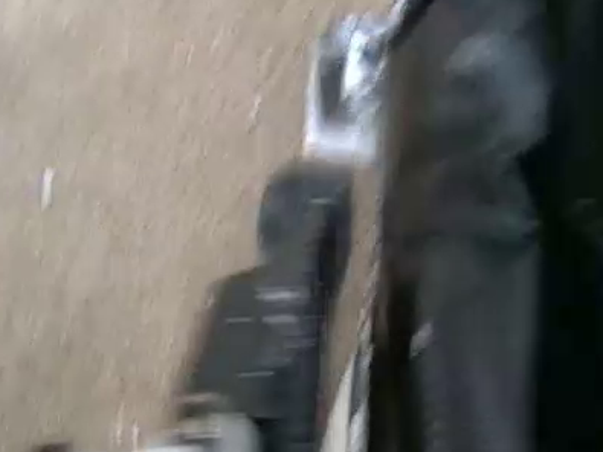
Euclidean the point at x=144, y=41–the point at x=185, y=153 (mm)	56
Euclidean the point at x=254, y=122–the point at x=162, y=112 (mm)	49
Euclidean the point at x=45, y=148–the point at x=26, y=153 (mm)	9
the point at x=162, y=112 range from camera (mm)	415
